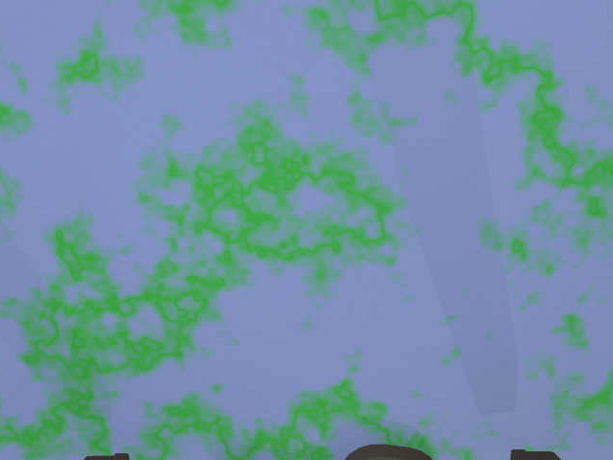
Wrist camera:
Can you tell me whether the spot at (605, 38) or the spot at (52, 448) is closer to the camera?
Answer:
the spot at (605, 38)
Looking at this photo, what's the depth of the spot at (77, 98), in centimeters?
Answer:
8.9 centimetres
How much distance lies between the spot at (52, 448) and the spot at (468, 261), point to point, in centimeters?
Answer:
8.1 centimetres
The spot at (470, 353) is how far from the camera, in centimeters?
Answer:
10.0 centimetres
Could you estimate how far the spot at (468, 261) is from the camera, in centimeters?
Answer:
9.5 centimetres
